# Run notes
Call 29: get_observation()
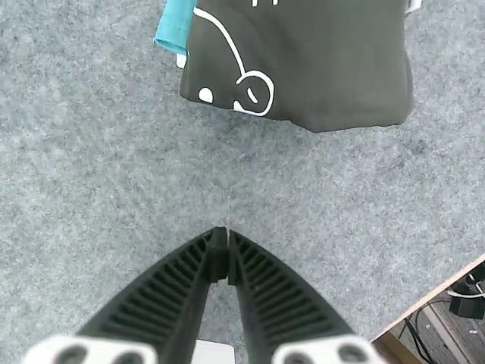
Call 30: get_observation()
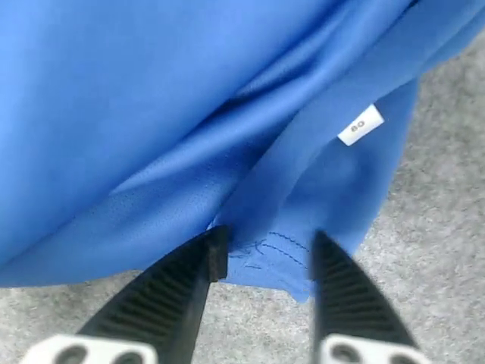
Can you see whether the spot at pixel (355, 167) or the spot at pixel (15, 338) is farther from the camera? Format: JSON {"estimate": "spot at pixel (15, 338)"}
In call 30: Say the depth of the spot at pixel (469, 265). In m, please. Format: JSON {"estimate_m": 0.153}
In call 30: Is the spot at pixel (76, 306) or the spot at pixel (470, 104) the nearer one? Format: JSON {"estimate": "spot at pixel (470, 104)"}
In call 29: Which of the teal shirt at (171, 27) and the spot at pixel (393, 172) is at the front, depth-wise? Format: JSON {"estimate": "teal shirt at (171, 27)"}
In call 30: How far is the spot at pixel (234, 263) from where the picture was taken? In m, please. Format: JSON {"estimate_m": 0.145}
